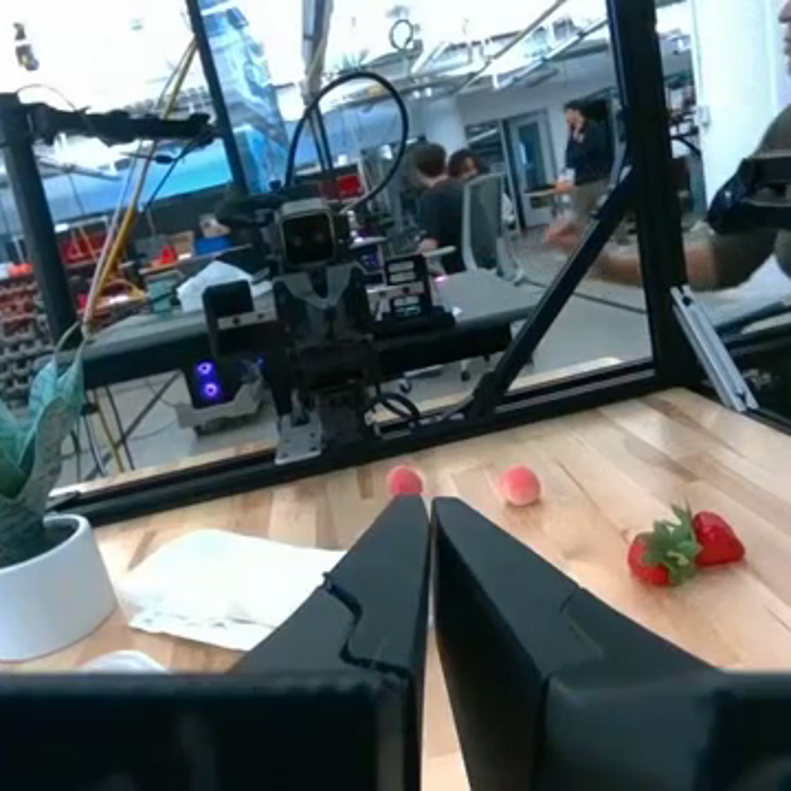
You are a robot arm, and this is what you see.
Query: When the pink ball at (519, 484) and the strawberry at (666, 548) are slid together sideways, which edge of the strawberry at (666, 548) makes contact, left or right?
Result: left
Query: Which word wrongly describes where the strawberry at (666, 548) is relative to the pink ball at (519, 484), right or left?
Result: left
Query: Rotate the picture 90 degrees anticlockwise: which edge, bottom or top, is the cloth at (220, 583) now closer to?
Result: bottom
